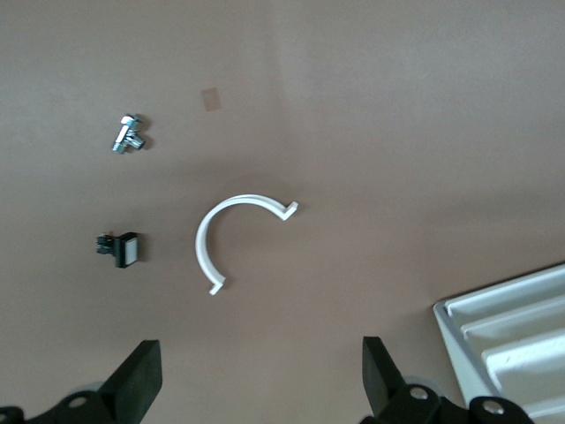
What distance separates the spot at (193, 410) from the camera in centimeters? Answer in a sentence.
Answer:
The camera is separated from the spot at (193, 410) by 64.6 cm.
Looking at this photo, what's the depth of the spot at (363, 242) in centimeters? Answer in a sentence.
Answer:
The depth of the spot at (363, 242) is 53.0 cm.
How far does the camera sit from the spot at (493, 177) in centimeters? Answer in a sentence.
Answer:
The depth of the spot at (493, 177) is 49.0 cm.
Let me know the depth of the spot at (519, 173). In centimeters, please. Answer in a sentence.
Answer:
The estimated depth of the spot at (519, 173) from the camera is 48.6 cm.
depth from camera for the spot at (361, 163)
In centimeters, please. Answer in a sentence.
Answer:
The camera sees the spot at (361, 163) at a depth of 49.6 cm.
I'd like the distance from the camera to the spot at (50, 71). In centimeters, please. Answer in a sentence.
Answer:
The camera is separated from the spot at (50, 71) by 48.3 cm.
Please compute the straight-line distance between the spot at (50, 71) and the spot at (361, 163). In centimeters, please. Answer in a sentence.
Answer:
The straight-line distance between the spot at (50, 71) and the spot at (361, 163) is 46.3 cm.
